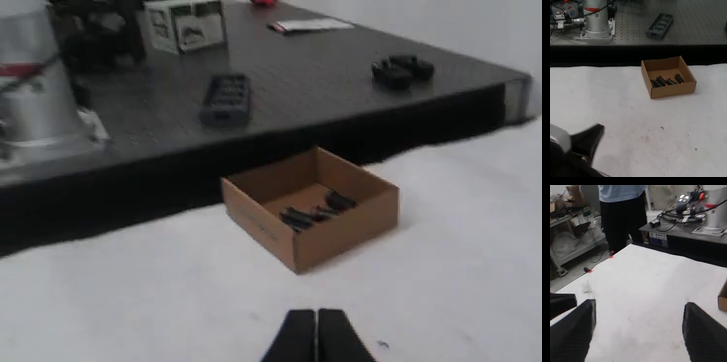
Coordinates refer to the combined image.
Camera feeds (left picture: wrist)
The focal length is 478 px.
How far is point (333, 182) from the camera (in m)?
0.628
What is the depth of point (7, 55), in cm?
55.6
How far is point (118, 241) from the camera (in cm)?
54.6
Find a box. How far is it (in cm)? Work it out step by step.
Location: (349, 229)
Edge pixels: (245, 231), (392, 183)
Size in pixels = √((392 − 245)² + (231 − 183)²) = 155 px
Physical size ≈ 17.5 cm
Distance from the camera = focal length × physical size ÷ size in pixels = 478 × 17.5 ÷ 155 = 54.0 cm
